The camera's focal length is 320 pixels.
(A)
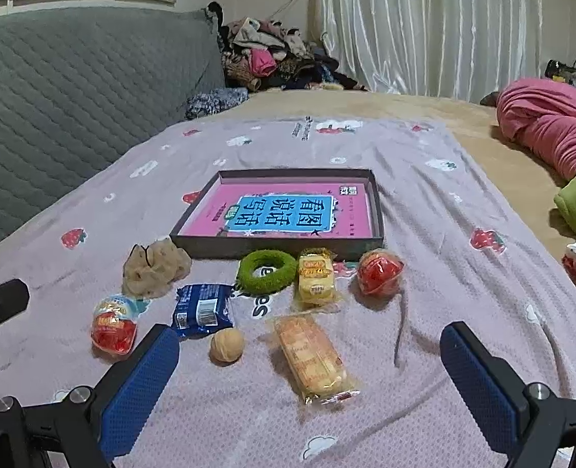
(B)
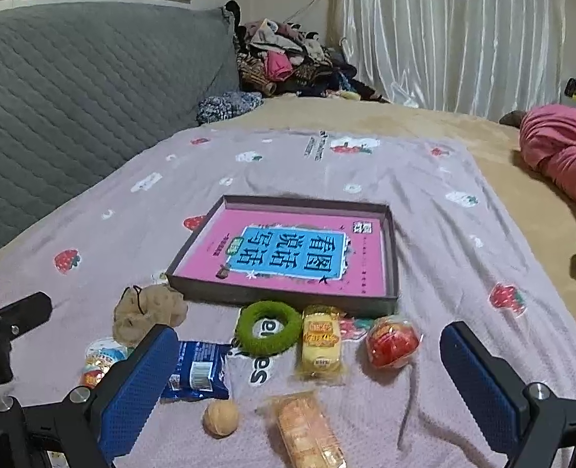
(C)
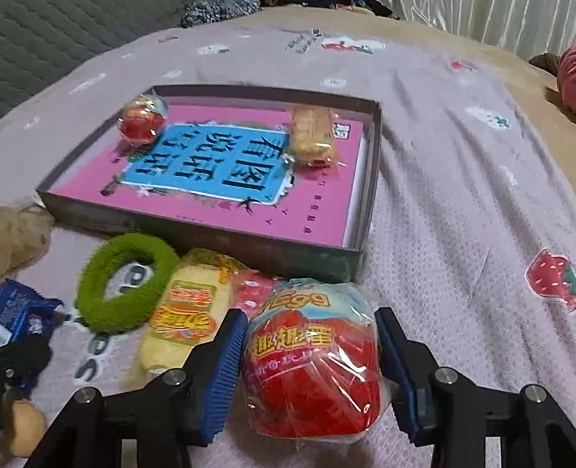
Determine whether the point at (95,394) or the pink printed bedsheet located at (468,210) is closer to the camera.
the point at (95,394)
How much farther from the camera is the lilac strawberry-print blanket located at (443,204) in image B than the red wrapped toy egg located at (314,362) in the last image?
480 millimeters
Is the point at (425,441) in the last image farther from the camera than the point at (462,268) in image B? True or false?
false
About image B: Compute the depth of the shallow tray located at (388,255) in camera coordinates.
approx. 441 millimeters
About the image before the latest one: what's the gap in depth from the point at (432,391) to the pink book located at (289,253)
approx. 219 millimeters
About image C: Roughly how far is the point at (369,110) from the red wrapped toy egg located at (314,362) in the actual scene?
approx. 313 millimeters
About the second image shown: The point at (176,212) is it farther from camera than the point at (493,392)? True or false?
true
